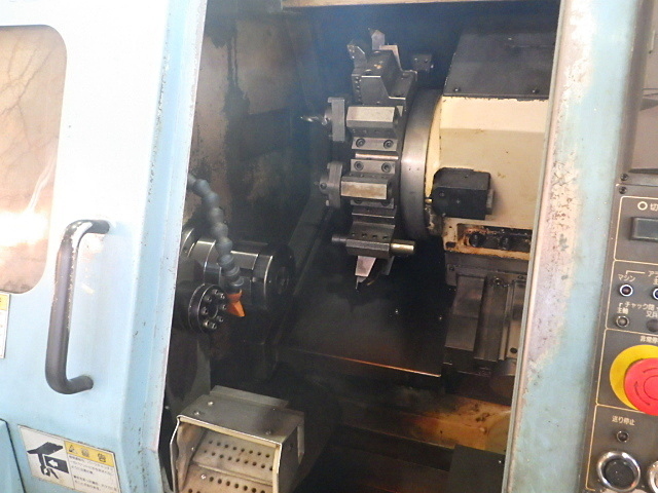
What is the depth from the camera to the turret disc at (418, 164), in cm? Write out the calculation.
Edge pixels: (423, 90), (411, 238)
True span parallel to the image plane ~ 30.6 cm
Apparent span = sqrt((423 - 411)**2 + (238 - 90)**2) = 148 px
Focal length ~ 530 px
Depth = focal length * true span / apparent span = 530 * 30.6 / 148 = 109.6 cm
